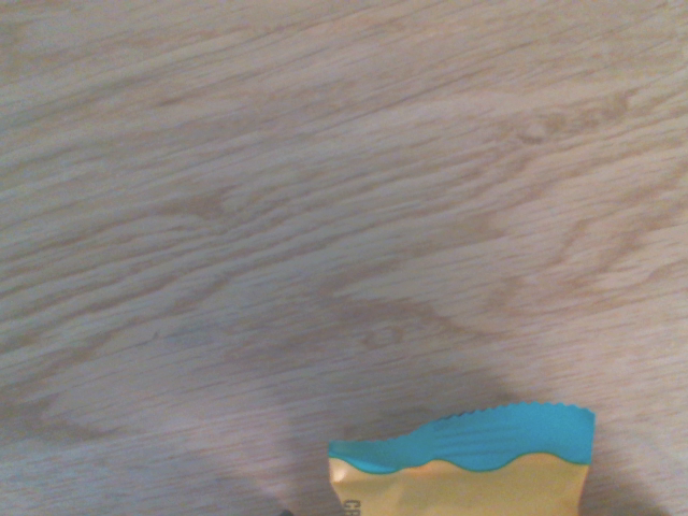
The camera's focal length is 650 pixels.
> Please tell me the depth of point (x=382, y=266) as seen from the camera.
~15.1 centimetres
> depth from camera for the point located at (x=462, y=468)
~13.2 centimetres
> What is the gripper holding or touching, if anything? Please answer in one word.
Nothing
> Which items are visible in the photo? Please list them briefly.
A wrapped packet on a wood-grain surface
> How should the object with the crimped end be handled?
It should be grasped gently so that the wrapper is not torn and the contents are not crushed.
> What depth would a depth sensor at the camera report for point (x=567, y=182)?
~15.2 centimetres
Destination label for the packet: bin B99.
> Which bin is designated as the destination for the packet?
Bin B99
